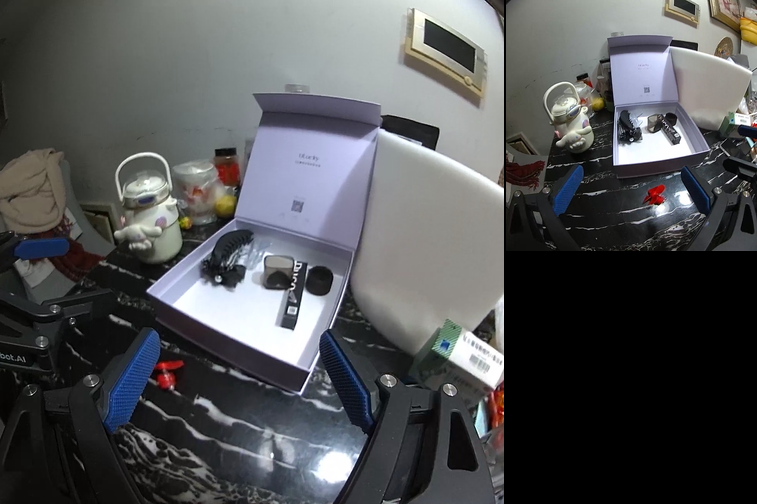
Operator: farther from camera: the red clip at pixel (166, 374) than the point at (159, 313)?
a) No b) Yes
Robot: a
Operator: Is the point at (391, 137) at less than 9.9 cm from the camera?
a) Yes b) No
Robot: b
Operator: Find the distance between the red clip at pixel (166, 374) and the point at (159, 313).
a) 9.4 cm b) 6.3 cm
Robot: a
Operator: What's the z-distance of the point at (420, 121) from the camera?
a) 40.0 cm b) 19.2 cm
Robot: a
Operator: What distance is the point at (251, 71) from the camera at?
a) 224.4 cm b) 80.4 cm c) 134.3 cm d) 48.1 cm
Robot: d
Operator: Is the point at (137, 450) more in the foreground than the point at (292, 188)?
a) Yes b) No
Robot: a
